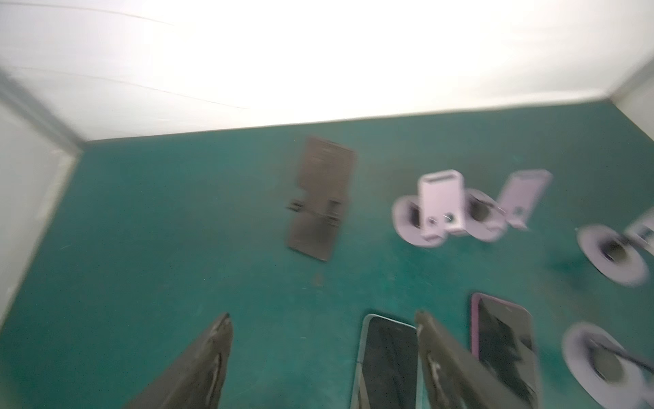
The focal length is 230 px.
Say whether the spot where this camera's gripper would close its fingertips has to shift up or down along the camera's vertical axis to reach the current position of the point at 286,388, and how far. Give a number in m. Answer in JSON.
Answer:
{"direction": "down", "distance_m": 0.159}

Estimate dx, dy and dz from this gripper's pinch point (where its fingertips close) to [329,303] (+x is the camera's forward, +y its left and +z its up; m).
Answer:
(0.218, -0.011, -0.085)

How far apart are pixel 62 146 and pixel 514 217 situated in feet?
2.55

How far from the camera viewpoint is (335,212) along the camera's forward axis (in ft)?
0.96

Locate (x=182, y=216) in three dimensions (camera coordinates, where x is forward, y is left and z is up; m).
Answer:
(0.372, 0.229, -0.030)

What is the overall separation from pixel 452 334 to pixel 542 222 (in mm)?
242

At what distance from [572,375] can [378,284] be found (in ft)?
0.80

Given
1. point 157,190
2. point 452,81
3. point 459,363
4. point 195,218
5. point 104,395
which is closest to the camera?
point 459,363

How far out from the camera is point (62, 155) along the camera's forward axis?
435 millimetres

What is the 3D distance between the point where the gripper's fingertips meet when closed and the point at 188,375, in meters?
0.05

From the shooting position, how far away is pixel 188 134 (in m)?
0.46

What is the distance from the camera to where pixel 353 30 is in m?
0.36

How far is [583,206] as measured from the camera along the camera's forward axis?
0.39 metres

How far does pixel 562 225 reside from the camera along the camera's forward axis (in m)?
0.37

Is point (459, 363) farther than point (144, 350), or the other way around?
point (144, 350)

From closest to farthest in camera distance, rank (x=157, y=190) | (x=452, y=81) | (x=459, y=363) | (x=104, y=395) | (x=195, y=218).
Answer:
(x=459, y=363) → (x=104, y=395) → (x=195, y=218) → (x=157, y=190) → (x=452, y=81)

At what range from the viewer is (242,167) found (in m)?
0.42

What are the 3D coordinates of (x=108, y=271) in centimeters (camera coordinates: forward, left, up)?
(32.8, 30.7, -10.1)

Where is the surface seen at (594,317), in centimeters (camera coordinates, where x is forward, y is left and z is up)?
(30.7, -36.4, -15.2)

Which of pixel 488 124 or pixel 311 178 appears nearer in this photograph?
pixel 311 178

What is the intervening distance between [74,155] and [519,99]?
930 mm

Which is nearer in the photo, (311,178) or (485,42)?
(311,178)

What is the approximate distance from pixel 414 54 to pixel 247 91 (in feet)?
0.99

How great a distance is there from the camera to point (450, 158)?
0.44 metres

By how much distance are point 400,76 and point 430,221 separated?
0.27m

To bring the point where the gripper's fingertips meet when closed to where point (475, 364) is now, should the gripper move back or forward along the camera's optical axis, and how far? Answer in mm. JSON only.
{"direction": "back", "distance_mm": 28}

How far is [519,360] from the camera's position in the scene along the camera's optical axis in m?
0.28
